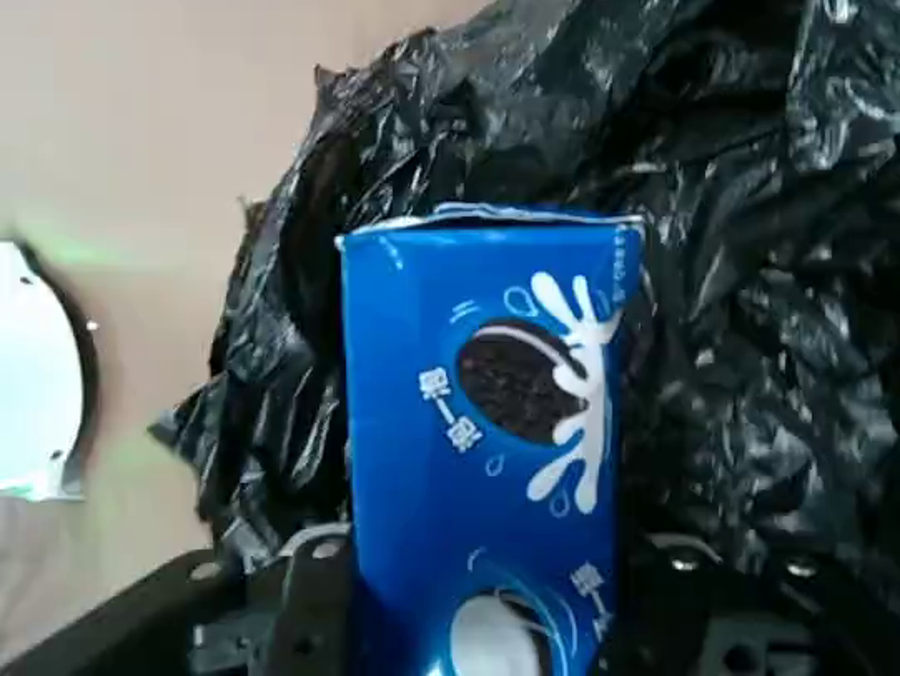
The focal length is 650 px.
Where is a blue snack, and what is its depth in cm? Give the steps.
Location: (489, 412)
Opposite edges: (351, 440), (616, 440)
Apparent size = 616 - 351 = 265 px
Physical size ~ 3.8 cm
Distance from the camera = focal length * physical size / apparent size = 650 * 3.8 / 265 = 9.3 cm
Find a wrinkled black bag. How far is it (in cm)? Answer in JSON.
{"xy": [799, 212], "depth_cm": 18.8}
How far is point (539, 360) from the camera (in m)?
0.089
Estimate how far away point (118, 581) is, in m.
0.455
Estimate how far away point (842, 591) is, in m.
0.096
